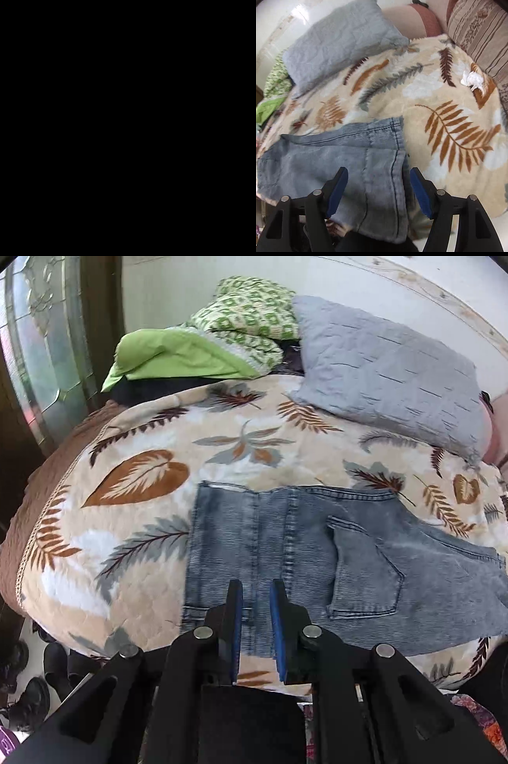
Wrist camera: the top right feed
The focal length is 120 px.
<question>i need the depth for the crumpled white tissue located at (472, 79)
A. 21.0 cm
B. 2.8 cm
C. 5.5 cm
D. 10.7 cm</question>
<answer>A</answer>
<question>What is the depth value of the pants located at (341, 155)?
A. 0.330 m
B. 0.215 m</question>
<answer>B</answer>
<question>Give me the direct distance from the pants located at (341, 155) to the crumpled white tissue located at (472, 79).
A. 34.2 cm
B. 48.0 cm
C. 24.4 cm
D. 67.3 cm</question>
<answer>A</answer>
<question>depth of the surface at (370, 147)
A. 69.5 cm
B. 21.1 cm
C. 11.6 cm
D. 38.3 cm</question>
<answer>B</answer>
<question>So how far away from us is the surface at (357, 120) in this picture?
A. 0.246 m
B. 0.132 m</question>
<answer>A</answer>
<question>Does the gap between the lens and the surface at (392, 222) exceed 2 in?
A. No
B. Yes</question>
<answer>B</answer>
